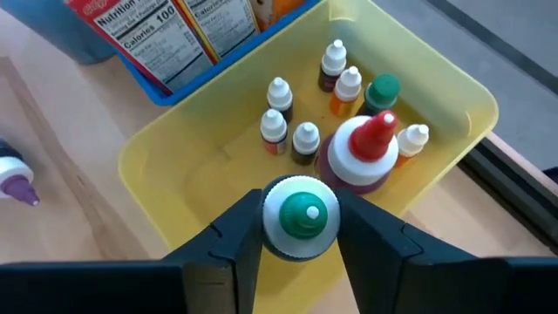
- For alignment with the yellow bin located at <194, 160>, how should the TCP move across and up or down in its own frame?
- 7.2 cm to the left, 2.1 cm down
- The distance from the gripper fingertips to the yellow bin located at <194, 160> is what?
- Around 12.6 cm
